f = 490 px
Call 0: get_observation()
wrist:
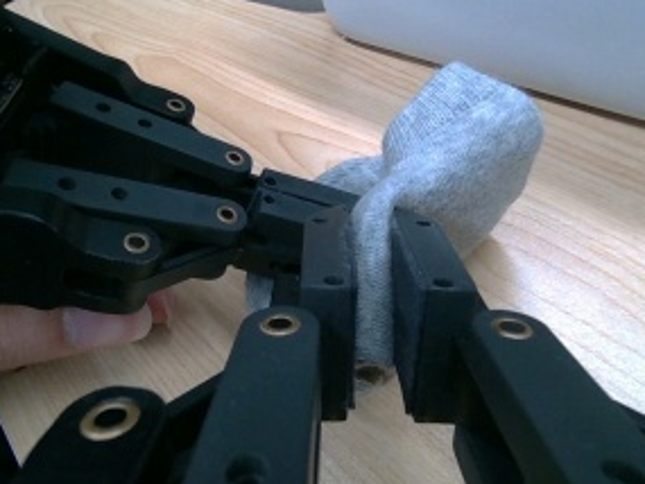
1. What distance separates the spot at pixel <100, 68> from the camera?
Roughly 12.4 centimeters.
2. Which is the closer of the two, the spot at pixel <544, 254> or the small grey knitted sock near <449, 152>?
The small grey knitted sock near <449, 152>.
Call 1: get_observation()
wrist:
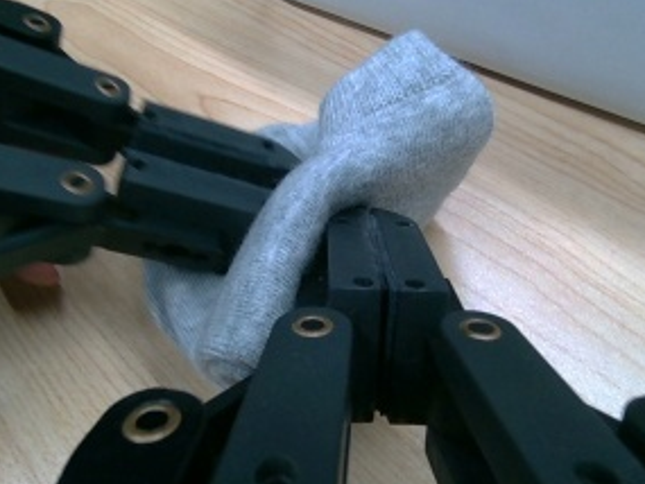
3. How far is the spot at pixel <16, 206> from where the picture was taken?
Roughly 8.5 centimeters.
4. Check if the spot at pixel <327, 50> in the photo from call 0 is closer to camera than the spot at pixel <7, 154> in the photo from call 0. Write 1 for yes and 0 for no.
0
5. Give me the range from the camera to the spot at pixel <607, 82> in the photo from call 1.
Roughly 14.5 centimeters.
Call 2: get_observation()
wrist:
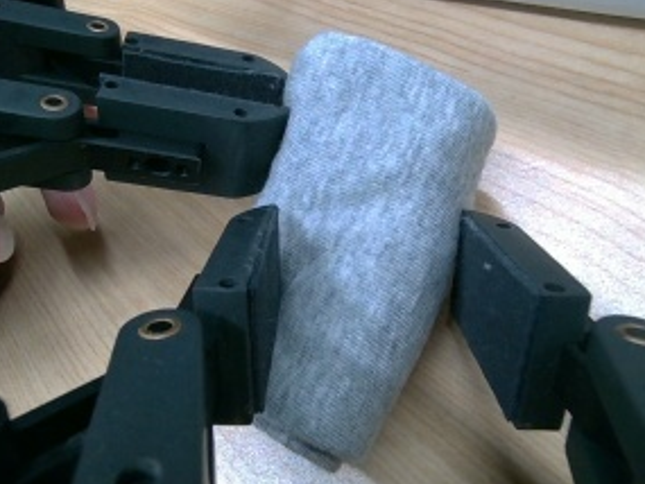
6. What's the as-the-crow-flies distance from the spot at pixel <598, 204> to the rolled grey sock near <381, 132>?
Roughly 5.8 centimeters.
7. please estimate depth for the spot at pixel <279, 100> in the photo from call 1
Roughly 18.0 centimeters.
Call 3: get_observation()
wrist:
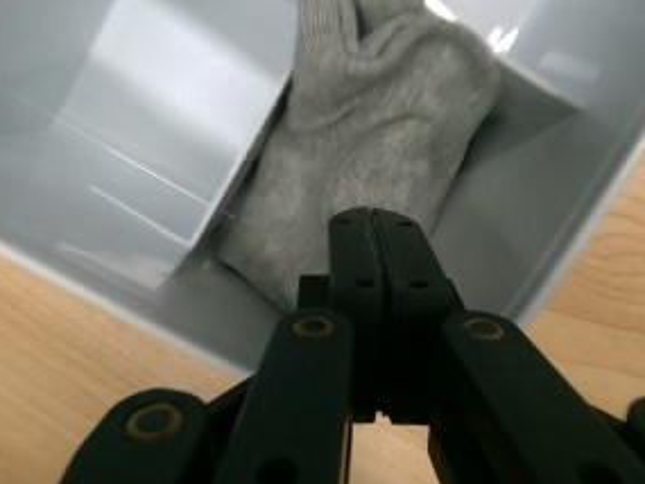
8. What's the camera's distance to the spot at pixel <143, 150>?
Roughly 15.6 centimeters.
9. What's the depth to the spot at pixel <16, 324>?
Roughly 16.8 centimeters.
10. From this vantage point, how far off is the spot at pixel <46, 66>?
Roughly 13.3 centimeters.
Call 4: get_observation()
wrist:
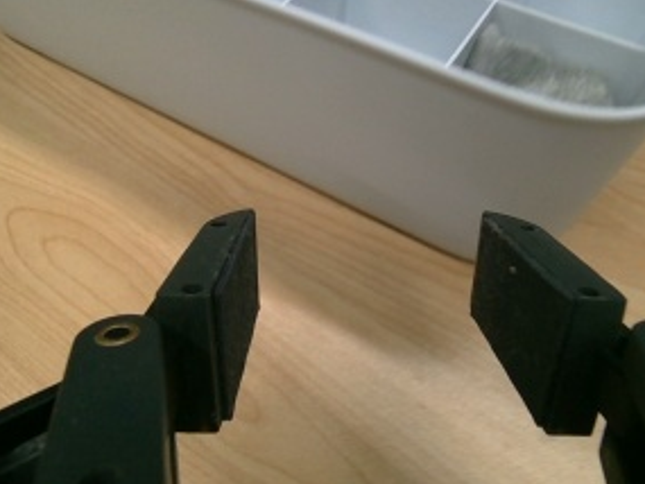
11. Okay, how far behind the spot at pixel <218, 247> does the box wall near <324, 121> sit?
Roughly 6.9 centimeters.
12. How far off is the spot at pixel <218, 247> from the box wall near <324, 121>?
Roughly 8.2 centimeters.
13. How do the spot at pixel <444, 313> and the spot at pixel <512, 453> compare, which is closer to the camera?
The spot at pixel <512, 453>.
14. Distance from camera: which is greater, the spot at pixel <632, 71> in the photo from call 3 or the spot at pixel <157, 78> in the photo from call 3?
The spot at pixel <157, 78> in the photo from call 3.
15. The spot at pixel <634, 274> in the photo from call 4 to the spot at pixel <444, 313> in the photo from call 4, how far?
Roughly 7.4 centimeters.
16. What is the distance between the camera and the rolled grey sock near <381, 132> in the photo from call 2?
Roughly 8.8 centimeters.
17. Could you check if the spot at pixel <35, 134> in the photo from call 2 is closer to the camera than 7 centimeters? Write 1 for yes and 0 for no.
0
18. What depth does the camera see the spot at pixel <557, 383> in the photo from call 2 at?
Roughly 7.0 centimeters.
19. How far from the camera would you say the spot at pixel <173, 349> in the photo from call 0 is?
Roughly 15.5 centimeters.
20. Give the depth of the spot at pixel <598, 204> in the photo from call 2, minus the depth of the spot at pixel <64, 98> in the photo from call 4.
-11.3 centimeters.
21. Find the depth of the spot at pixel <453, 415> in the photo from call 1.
Roughly 6.9 centimeters.
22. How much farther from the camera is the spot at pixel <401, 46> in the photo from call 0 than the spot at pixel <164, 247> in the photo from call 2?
5.9 centimeters.
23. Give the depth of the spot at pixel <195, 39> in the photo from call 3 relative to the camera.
Roughly 15.0 centimeters.
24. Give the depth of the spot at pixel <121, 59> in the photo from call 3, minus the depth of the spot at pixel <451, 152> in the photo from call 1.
5.5 centimeters.
